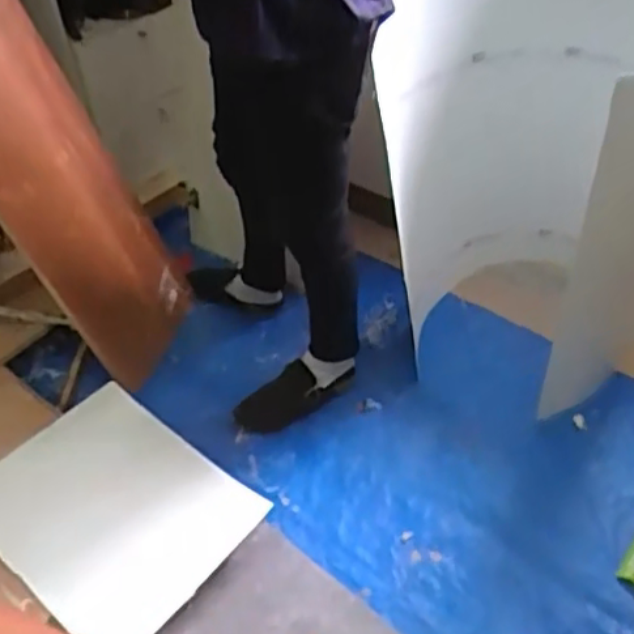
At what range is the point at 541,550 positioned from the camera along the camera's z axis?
1518mm

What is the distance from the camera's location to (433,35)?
4.841 ft

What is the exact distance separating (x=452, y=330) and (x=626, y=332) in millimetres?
494

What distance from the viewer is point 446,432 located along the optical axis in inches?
67.04

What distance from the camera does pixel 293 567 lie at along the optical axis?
4.998ft

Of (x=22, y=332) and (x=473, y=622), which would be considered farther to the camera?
(x=22, y=332)

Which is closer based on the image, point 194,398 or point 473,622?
point 473,622

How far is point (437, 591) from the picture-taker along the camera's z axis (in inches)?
57.73

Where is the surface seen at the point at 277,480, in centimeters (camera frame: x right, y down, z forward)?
(-8.0, 33.8, 165.4)

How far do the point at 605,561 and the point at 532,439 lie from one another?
11.58 inches

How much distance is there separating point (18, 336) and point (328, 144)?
0.992 m

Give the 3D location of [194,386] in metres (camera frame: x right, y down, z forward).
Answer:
(-0.299, 0.168, 1.950)

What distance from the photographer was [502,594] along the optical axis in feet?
4.856

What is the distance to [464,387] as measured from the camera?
1769 millimetres

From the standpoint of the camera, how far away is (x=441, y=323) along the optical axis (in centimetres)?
188.5

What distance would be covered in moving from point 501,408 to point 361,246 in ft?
1.949

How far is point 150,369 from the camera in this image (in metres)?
1.929

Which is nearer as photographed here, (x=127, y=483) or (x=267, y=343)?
(x=127, y=483)

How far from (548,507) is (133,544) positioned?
2.645 feet

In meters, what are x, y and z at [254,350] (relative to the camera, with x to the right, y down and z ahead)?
(-0.153, 0.083, 1.944)

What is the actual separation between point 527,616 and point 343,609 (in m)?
0.331

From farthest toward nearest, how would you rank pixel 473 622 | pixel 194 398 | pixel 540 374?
pixel 194 398 > pixel 540 374 > pixel 473 622

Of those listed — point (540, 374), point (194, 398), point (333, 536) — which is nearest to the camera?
point (333, 536)
